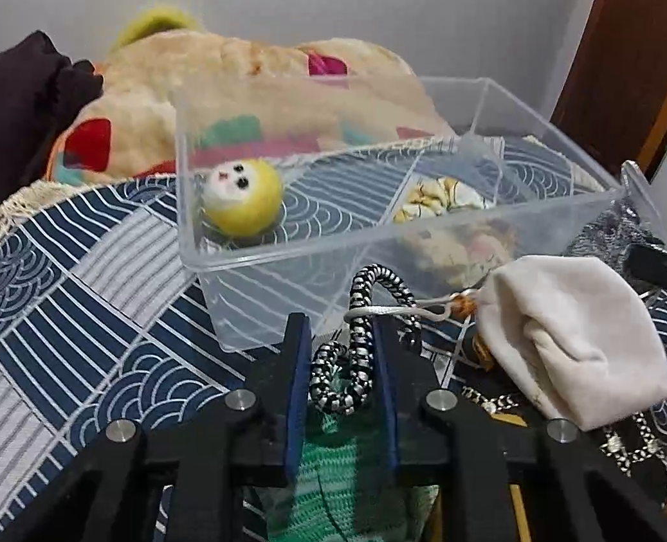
Tell me the distance from the camera to the yellow plush ball @ column 243, row 198. -> approximately 216 millimeters
Camera distance of the black studded bag @ column 626, row 440? -> approximately 143 millimeters
quick q: the white pouch @ column 568, row 337 farther from cam than the green knitted pouch @ column 356, row 505? -> yes
